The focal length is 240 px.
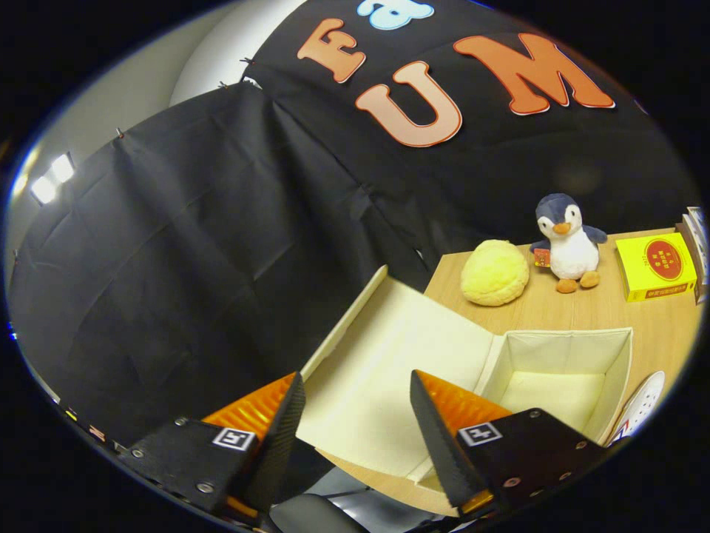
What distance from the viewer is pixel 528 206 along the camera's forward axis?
0.589 metres

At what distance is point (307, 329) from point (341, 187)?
639mm

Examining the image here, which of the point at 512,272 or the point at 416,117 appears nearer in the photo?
the point at 512,272

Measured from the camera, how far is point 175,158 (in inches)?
23.79

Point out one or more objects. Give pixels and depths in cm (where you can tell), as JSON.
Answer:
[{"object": "worktop", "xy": [657, 325]}, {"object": "white shoe", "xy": [641, 403]}, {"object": "box", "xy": [568, 369]}, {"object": "yellow carton", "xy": [655, 266]}, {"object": "bun-like cushion", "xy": [494, 272], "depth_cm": 44.1}, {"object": "toy penguin", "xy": [568, 244]}]

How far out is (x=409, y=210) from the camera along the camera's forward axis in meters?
0.936

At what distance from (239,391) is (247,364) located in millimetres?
118

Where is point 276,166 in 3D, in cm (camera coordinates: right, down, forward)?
(-29.0, -43.0, 80.6)

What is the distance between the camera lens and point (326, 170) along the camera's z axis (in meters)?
0.901

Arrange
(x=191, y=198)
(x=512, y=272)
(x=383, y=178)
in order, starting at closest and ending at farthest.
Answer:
(x=512, y=272) < (x=191, y=198) < (x=383, y=178)

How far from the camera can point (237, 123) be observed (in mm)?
735

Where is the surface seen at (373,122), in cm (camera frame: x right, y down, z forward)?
(6.5, -57.4, 70.2)

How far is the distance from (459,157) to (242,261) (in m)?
0.781

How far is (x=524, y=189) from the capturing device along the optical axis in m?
0.558

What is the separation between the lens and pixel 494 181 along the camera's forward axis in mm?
616

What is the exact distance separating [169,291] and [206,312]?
0.467ft

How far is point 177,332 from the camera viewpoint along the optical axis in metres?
0.566
